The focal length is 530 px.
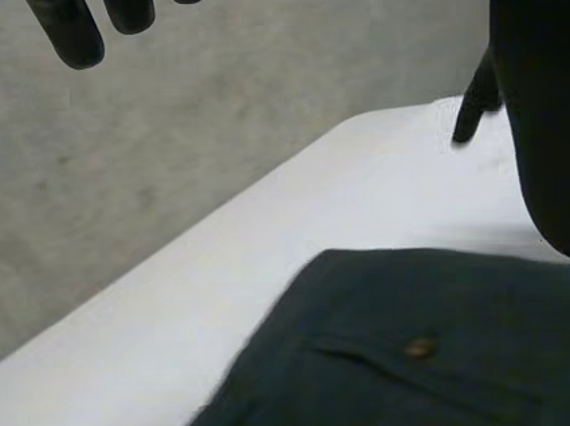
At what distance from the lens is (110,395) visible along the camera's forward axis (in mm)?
455

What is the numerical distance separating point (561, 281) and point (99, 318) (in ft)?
1.56

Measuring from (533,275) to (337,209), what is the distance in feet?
0.90

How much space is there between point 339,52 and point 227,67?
0.27 meters

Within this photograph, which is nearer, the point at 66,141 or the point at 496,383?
the point at 496,383

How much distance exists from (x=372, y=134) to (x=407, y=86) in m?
0.34

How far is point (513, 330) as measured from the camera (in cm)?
33.1

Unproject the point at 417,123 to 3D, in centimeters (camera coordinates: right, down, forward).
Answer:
(19.9, -13.4, 78.3)

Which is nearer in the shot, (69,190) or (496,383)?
(496,383)

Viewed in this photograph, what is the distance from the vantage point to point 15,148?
604 mm

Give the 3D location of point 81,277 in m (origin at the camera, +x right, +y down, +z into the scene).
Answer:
(-0.255, 0.081, 0.664)

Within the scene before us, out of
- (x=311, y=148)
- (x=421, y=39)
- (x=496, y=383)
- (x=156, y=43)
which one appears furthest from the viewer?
(x=421, y=39)

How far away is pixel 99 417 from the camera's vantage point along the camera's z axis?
434 mm

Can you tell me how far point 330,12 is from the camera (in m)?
0.94

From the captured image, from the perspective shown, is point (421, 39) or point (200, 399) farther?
point (421, 39)

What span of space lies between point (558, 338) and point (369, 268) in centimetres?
15.5

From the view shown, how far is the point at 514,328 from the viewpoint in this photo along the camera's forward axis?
332 millimetres

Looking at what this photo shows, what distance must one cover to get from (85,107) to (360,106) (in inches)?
20.97

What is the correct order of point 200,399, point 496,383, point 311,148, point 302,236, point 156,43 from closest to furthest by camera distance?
point 496,383
point 200,399
point 302,236
point 156,43
point 311,148

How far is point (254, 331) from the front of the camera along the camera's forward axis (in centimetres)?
44.2

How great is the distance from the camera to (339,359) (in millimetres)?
357

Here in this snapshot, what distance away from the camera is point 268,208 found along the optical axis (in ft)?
2.32

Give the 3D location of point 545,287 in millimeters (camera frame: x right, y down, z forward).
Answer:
(173, 49, 352)
